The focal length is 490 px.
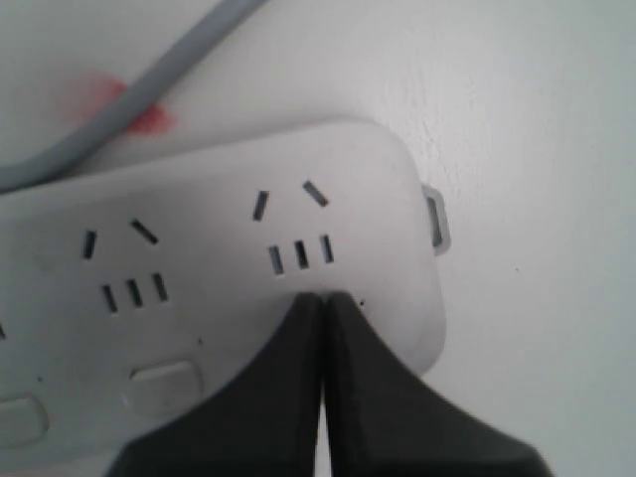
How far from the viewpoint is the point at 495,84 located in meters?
0.120

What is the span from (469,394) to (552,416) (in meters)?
0.027

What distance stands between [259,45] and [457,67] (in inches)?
1.87

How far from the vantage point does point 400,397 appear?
0.236ft

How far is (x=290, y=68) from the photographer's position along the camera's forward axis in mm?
117

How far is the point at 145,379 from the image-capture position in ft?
0.374

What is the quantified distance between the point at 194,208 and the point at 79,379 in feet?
0.159

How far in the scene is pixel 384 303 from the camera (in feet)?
0.381

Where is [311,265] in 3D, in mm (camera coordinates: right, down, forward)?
(-1, 11, 112)

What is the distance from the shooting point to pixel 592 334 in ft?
0.459

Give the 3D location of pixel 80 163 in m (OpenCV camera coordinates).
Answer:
(-0.059, -0.013, 0.123)

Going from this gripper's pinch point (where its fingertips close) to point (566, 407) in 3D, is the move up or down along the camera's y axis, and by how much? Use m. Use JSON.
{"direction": "down", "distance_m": 0.023}

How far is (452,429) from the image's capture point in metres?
0.062

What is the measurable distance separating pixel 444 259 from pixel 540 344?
0.039m

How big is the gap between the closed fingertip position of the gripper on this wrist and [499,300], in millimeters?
52

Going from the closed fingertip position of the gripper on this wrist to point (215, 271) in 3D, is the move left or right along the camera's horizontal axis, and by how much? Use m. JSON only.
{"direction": "left", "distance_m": 0.025}

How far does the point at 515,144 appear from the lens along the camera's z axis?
0.124 metres

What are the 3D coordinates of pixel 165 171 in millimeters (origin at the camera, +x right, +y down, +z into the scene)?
(-32, -10, 104)

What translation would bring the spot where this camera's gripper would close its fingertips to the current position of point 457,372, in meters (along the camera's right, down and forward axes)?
(0.039, 0.011, 0.022)

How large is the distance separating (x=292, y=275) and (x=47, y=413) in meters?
0.066

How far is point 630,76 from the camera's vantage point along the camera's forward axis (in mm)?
121

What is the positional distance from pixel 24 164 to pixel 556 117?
0.131 meters
